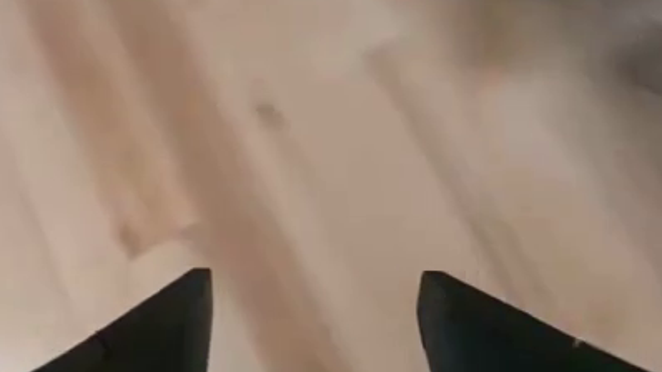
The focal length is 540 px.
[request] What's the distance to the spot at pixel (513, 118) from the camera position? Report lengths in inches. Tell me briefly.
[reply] The distance from the camera to the spot at pixel (513, 118) is 9.4 in.
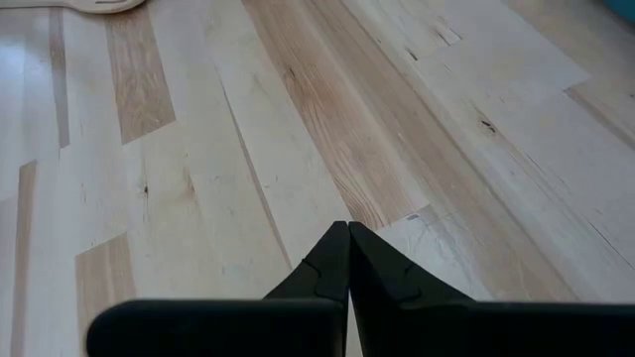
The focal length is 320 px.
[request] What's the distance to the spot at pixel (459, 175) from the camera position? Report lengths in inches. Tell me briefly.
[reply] The distance from the camera to the spot at pixel (459, 175) is 7.5 in.
